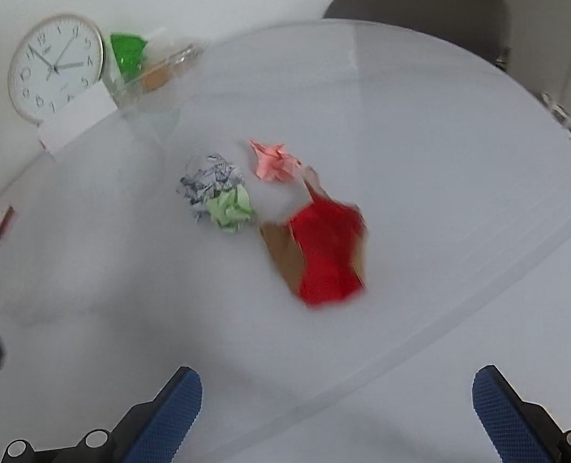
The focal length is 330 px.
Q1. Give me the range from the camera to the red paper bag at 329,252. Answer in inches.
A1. Somewhere near 8.3in.

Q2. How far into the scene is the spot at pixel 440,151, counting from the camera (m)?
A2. 0.309m.

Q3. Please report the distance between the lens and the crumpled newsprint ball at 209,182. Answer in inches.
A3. Somewhere near 11.9in.

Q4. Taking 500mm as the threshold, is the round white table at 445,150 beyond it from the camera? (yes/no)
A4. No

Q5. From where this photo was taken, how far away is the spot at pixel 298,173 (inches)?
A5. Approximately 13.0in.

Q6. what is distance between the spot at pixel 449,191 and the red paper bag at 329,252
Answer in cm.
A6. Approximately 14.4cm.

